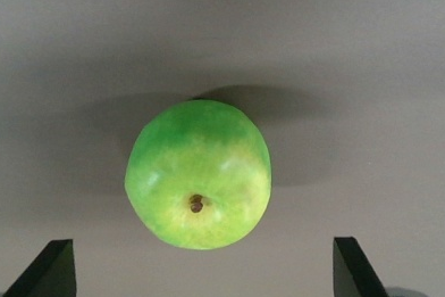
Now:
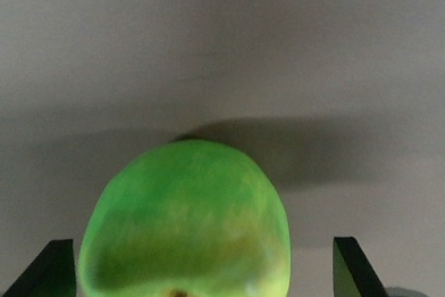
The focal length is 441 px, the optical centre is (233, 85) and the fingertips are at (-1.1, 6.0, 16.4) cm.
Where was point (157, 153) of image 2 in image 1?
[179, 106]
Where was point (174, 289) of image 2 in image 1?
[193, 193]
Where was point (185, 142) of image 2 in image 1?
[198, 100]
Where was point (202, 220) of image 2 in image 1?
[214, 145]
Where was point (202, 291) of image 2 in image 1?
[212, 194]
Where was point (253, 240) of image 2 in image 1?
[247, 161]
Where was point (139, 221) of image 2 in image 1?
[171, 146]
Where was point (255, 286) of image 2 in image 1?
[248, 191]
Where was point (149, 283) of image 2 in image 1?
[176, 188]
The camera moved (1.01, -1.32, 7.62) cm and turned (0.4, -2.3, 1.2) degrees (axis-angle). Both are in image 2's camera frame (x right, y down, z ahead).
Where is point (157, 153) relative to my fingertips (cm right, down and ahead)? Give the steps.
Match in image 1: (179, 106)
Lens distortion: small
Without the rotation = (179, 106) rotated by (-0.4, 2.3, -1.2) degrees = (197, 110)
Disparity in y = 110 - 153 = -43 px
Pixels from centre = 110 - 85 = 25 px
Depth = (focal length × move down - pixels from centre × move ahead) / disparity = (441 × (-1.32) - 25 × 7.62) / (-43) = (-582.12 - 190.5) / (-43) = -772.62 / (-43) = 18.0 cm
Right of the camera = (x - centre x) × depth / focal length = (157 - 233) × 18.0 / 441 = -3.1 cm
Down from the camera = (y - centre y) × depth / focal length = (153 - 85) × 18.0 / 441 = 2.8 cm
From the fingertips = (right, down, depth) - fingertips = (-3.1, 2.8, 18.0) - (-1.1, 6.0, 16.4) = (-2.0, -3.2, 1.6) cm
Would the fingertips close on that exact spot? no
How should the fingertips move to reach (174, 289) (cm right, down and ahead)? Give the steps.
Match in image 1: (193, 193)
Lens distortion: small
Without the rotation = (193, 193) rotated by (-0.4, 2.3, -1.2) degrees = (213, 197)
Disparity in y = 197 - 289 = -92 px
Pixels from centre = 197 - 85 = 112 px
Depth = (focal length × move down - pixels from centre × move ahead) / disparity = (441 × (-1.32) - 112 × 7.62) / (-92) = (-582.12 - 853.44) / (-92) = -1435.56 / (-92) = 15.6 cm
Right of the camera = (x - centre x) × depth / focal length = (174 - 233) × 15.6 / 441 = -2.1 cm
Down from the camera = (y - centre y) × depth / focal length = (289 - 85) × 15.6 / 441 = 7.2 cm
From the fingertips = (right, down, depth) - fingertips = (-2.1, 7.2, 15.6) - (-1.1, 6.0, 16.4) = (-1.0, 1.2, -0.8) cm
Would the fingertips close on that exact spot? maybe
